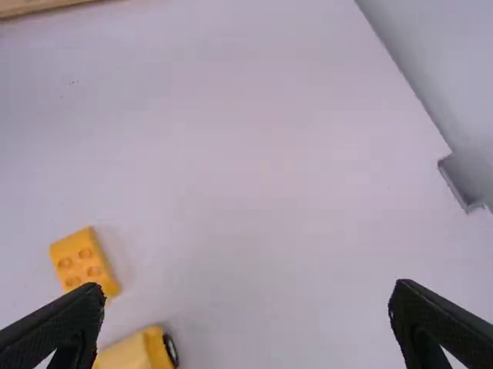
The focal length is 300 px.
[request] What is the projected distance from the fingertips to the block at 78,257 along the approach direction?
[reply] 11.8 cm ahead.
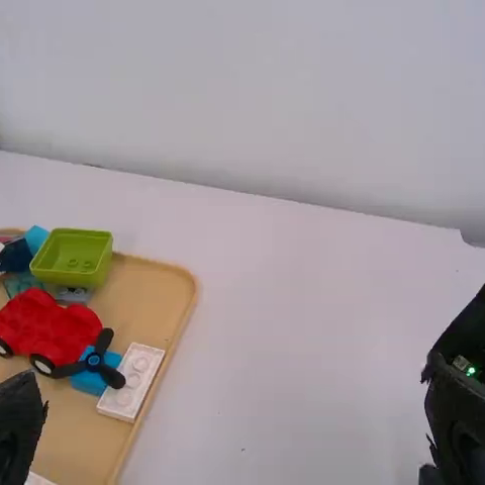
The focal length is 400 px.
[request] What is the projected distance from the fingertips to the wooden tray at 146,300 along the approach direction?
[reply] 26.8 cm ahead.
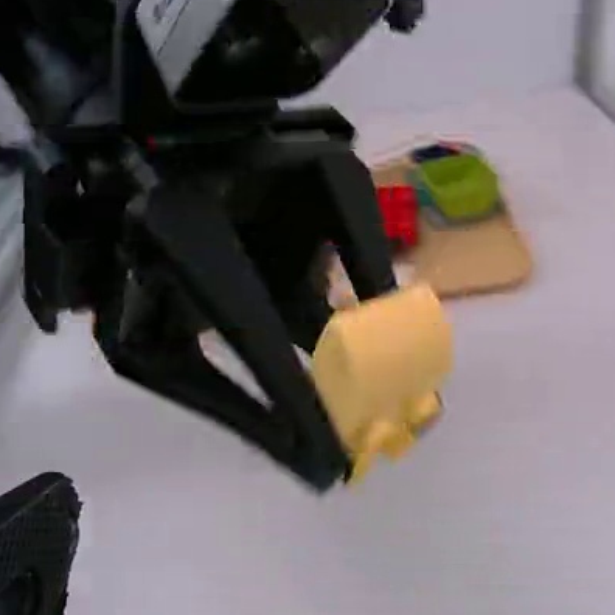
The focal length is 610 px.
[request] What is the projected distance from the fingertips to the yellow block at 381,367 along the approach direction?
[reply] 4.6 cm ahead.
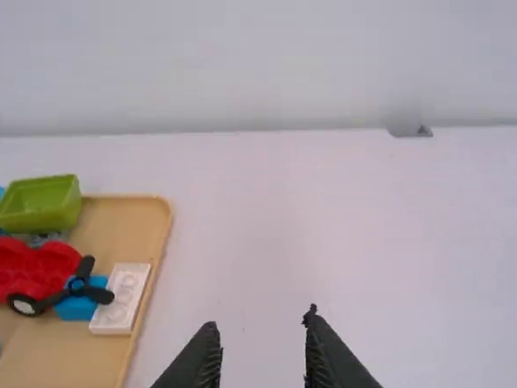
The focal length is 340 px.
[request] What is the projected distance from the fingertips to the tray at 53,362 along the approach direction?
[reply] 10.4 cm ahead.
